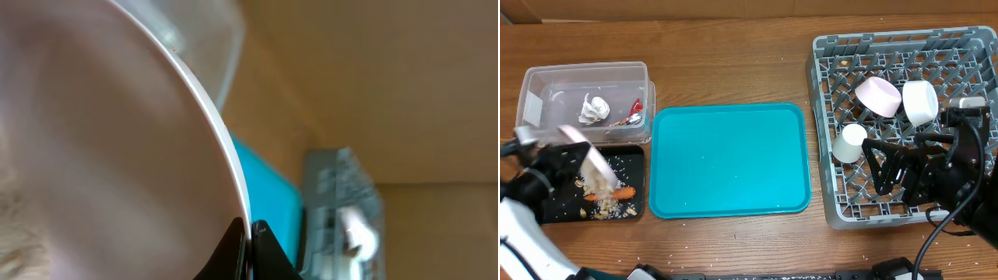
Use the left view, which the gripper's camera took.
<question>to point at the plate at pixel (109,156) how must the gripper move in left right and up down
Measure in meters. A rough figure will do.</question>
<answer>0.06 m to the left / 0.02 m up</answer>
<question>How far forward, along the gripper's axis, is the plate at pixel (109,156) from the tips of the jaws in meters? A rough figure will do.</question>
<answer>0.03 m</answer>
